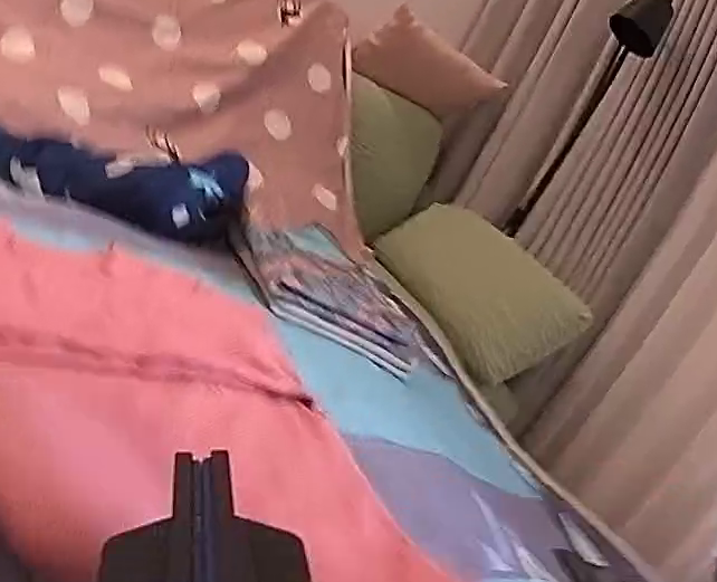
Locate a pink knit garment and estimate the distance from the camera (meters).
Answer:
[104,399], 0.431 meters

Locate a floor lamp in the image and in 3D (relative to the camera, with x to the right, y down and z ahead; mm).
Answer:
(640, 30), at (645, -556, 1349)

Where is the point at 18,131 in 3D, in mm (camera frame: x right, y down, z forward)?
(-493, -242, 907)

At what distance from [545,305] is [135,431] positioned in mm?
1158

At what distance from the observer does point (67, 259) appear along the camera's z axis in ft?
1.86

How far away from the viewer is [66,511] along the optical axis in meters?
0.33

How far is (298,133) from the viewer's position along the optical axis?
1.52m

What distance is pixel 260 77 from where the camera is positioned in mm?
1468

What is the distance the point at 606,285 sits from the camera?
1.54 m

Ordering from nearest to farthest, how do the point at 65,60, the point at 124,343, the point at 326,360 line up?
the point at 124,343, the point at 326,360, the point at 65,60

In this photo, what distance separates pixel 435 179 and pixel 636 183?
62.9cm

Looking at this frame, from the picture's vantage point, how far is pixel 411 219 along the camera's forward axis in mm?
1769

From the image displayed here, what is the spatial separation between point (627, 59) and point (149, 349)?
59.65 inches

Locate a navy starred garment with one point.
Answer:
[126, 187]

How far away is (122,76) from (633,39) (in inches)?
43.64

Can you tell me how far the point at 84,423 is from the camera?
39.7cm

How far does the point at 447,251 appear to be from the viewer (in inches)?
64.38

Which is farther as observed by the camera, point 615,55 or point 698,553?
point 615,55

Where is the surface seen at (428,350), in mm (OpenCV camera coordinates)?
(121, 100, 1178)

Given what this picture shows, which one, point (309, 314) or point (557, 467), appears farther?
point (557, 467)
